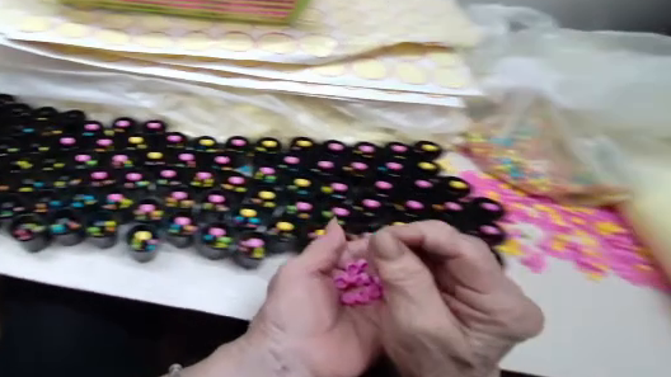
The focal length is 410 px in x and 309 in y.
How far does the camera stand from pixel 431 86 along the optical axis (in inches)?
18.96

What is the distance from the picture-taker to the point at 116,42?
1.161 feet

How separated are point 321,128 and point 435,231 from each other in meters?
0.251

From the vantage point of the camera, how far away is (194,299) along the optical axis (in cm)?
34.1

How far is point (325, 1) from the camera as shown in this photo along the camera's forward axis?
49.1 cm

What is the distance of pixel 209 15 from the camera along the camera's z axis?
0.406 m

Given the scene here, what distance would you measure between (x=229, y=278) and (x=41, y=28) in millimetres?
365

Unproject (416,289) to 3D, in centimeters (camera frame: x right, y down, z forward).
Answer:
(3.3, 6.2, 23.8)

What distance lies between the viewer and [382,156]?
47.5 centimetres

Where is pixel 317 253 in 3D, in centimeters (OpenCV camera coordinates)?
(-1.3, 5.5, 29.0)

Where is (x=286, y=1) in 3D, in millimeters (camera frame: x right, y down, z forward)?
(-40, -255, 399)

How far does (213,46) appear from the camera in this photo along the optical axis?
0.386m

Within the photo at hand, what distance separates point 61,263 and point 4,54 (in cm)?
29.6

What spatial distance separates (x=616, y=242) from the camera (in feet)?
1.702

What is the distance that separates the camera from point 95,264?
0.325 metres
